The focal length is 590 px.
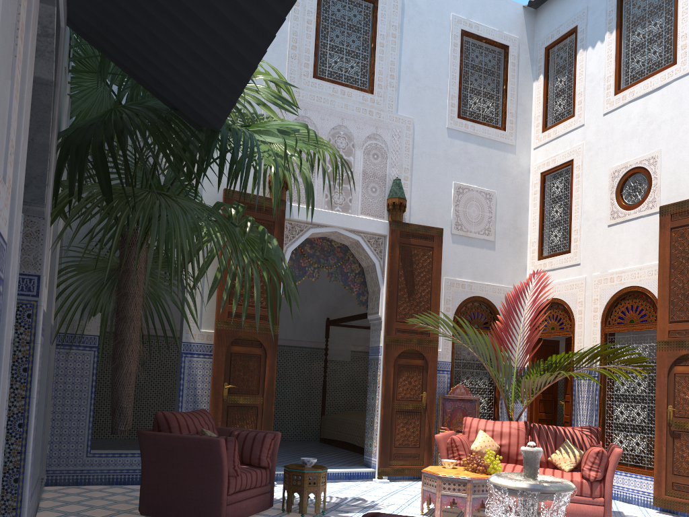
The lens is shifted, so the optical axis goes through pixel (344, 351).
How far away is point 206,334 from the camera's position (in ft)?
16.6

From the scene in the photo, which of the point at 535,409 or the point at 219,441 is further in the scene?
the point at 535,409

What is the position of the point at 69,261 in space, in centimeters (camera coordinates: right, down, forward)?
(-200, -65, 428)

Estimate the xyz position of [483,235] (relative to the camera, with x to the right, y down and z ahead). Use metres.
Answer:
(1.49, -1.24, 6.30)

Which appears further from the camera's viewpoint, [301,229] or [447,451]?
[301,229]

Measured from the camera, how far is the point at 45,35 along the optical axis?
7.67 feet

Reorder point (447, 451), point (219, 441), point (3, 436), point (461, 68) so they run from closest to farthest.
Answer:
point (3, 436), point (219, 441), point (447, 451), point (461, 68)

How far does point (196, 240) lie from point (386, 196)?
2106mm

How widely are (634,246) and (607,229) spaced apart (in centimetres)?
36

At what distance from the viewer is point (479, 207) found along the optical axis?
629 centimetres

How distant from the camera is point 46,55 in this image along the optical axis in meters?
2.39

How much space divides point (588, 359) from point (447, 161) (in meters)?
2.68

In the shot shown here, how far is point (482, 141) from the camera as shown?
634 centimetres

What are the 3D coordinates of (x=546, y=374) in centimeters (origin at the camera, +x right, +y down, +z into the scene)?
(158, 18, 463)

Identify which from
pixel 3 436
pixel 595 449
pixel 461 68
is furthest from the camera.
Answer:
pixel 461 68

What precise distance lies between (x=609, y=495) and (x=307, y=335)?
197 inches

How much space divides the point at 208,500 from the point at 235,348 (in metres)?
1.79

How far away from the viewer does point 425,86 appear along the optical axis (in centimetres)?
607

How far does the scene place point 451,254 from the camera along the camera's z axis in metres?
6.13

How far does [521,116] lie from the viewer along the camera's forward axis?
6.58 meters

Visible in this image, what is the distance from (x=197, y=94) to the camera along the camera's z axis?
2717mm

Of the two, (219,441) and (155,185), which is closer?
(219,441)

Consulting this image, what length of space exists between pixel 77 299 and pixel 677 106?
204 inches
